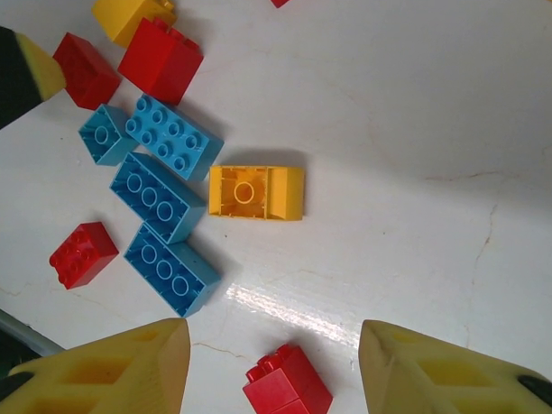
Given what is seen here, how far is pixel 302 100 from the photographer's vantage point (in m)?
0.218

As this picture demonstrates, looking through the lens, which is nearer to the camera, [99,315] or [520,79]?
[520,79]

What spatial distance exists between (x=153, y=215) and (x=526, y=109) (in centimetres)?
22.4

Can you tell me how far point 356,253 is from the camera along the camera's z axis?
20.9 cm

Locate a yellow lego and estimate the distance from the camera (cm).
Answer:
(255, 193), 20.9 cm

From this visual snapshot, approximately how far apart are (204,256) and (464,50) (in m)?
0.199

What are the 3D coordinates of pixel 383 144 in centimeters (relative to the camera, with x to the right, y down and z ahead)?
(6.1, -3.5, 20.1)

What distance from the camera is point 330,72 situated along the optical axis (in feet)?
0.693

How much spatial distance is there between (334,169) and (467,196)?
7.3cm

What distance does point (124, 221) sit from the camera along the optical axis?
0.904 ft

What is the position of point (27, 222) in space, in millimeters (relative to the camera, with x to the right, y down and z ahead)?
(-229, 14, 320)

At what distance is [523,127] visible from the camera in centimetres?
17.6

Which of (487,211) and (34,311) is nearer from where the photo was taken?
(487,211)

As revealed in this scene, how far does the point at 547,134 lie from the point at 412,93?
6.7 cm

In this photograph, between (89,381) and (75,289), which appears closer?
(89,381)

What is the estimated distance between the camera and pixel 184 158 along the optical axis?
0.225 metres

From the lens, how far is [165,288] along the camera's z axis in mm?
239

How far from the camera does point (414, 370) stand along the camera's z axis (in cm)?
6.6
